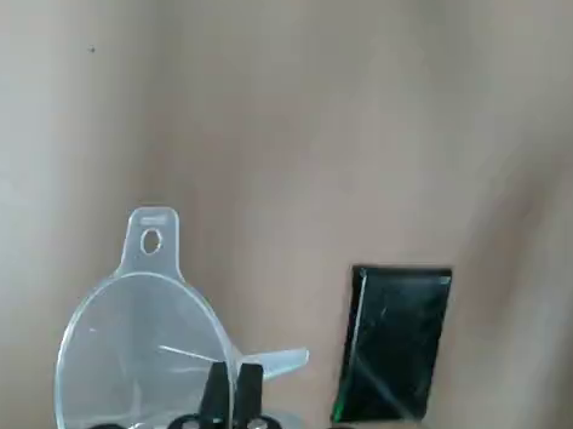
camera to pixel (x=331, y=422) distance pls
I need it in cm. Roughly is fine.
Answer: 59 cm
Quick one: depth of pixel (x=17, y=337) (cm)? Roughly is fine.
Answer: 47 cm
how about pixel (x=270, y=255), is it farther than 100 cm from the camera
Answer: no
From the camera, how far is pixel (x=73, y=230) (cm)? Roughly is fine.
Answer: 47 cm
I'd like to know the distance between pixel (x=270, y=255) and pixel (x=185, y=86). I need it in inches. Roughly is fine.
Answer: 8 in
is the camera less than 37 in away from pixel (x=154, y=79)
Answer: yes
